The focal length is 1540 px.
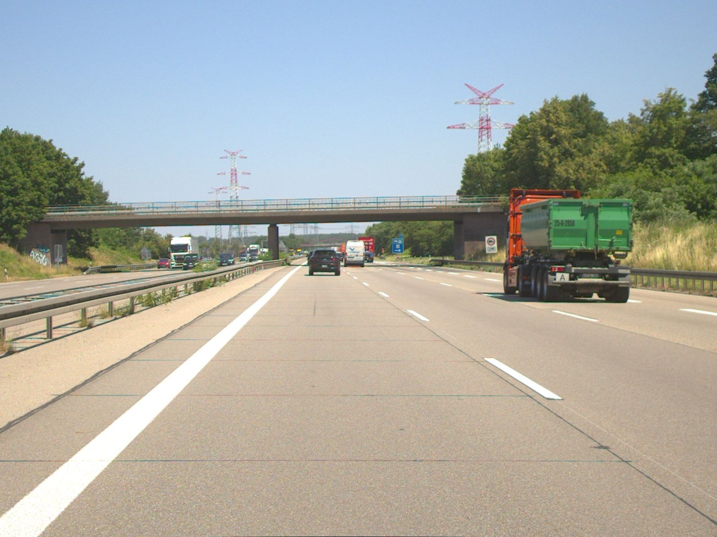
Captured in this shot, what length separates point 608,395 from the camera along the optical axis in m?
16.4

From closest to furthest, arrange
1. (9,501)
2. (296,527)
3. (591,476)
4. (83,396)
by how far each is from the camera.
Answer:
(296,527) → (9,501) → (591,476) → (83,396)

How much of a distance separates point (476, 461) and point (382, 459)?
68cm

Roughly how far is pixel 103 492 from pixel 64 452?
1883 mm

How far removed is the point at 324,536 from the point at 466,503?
1.37 metres

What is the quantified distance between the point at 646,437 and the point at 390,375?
6.55 m

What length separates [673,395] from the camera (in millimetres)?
16254

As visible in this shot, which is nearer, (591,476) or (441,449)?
(591,476)

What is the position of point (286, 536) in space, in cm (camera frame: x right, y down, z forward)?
(-38, 142, 819)

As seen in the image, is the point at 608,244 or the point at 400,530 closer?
the point at 400,530

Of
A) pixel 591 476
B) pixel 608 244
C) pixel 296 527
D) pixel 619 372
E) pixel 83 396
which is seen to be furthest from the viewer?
pixel 608 244

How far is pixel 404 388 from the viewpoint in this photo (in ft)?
55.6

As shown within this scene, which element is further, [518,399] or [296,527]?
[518,399]

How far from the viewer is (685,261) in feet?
230

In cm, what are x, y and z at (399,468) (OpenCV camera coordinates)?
(28, 138, 1064)

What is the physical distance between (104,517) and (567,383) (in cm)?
997

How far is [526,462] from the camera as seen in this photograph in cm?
1108

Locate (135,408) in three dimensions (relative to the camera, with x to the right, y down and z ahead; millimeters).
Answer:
(-2127, 1326, 14630)

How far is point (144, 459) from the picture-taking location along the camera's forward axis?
11.0 m

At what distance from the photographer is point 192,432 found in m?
12.7

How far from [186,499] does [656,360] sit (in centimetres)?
1296

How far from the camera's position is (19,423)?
43.6 feet

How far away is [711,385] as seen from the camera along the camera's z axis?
17.6 m
